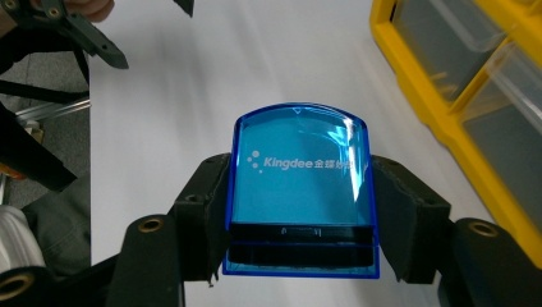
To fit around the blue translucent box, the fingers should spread 43 millimeters.
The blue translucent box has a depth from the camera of 80 millimeters.
